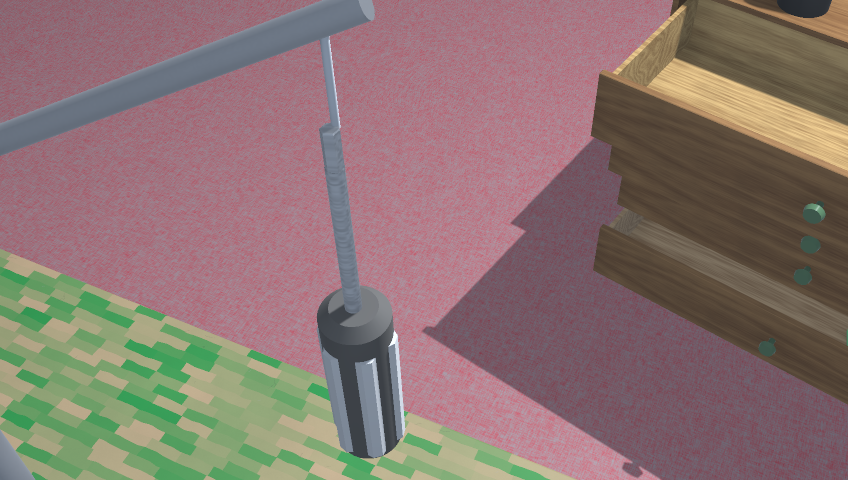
Kindly provide the distance between the point at (357, 207) and the screwdriver seen at (357, 334).
A. 3.1 ft
B. 6.1 ft
=> B
quick q: the screwdriver seen at (357, 334) farther from cam than the point at (537, 131)?
A. No
B. Yes
=> A
From where this photo was taken, how far away is the point at (268, 17)?
A. 8.5 ft
B. 5.5 ft
C. 20.3 ft
D. 13.1 ft
=> A
Depth ordering question: the point at (495, 415) in front of the point at (389, 402) relative to the camera?
A. No
B. Yes
=> A
Straight-line distance, the point at (268, 17) to the point at (389, 402)?
A. 16.6 ft
B. 8.1 ft
=> B
